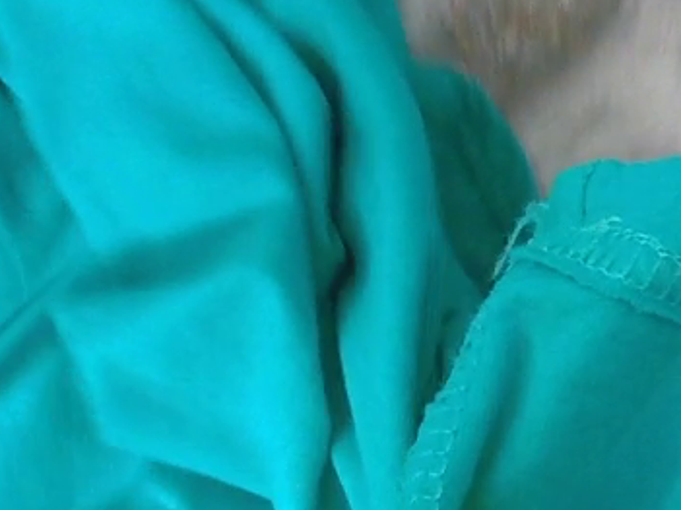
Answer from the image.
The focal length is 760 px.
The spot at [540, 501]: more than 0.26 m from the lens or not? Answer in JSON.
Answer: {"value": false}
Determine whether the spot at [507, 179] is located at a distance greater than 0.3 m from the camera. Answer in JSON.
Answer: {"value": false}
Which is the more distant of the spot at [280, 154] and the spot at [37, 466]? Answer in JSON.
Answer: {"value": "spot at [37, 466]"}
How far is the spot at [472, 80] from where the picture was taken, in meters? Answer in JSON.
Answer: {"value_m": 0.219}
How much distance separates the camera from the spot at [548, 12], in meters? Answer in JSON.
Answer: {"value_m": 0.211}
